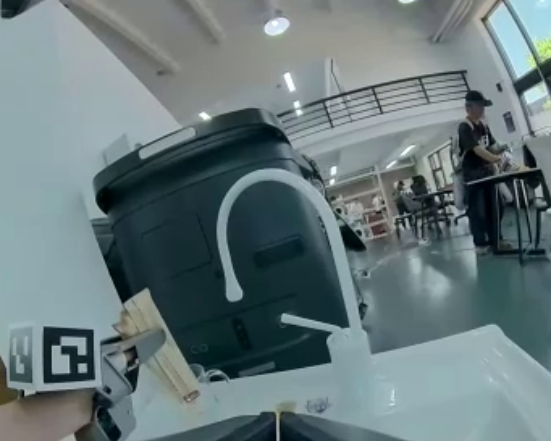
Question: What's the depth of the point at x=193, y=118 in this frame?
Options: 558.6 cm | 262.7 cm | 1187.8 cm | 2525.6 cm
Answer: 558.6 cm

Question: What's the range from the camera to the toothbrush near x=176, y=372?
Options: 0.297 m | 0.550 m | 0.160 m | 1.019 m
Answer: 0.297 m

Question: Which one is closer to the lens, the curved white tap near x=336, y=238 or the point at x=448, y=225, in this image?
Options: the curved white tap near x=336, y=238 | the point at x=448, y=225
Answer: the curved white tap near x=336, y=238

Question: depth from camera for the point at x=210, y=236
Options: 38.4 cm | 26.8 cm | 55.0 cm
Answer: 55.0 cm

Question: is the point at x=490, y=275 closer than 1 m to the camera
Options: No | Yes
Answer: No

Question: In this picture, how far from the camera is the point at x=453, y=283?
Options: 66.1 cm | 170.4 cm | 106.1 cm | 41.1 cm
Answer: 170.4 cm

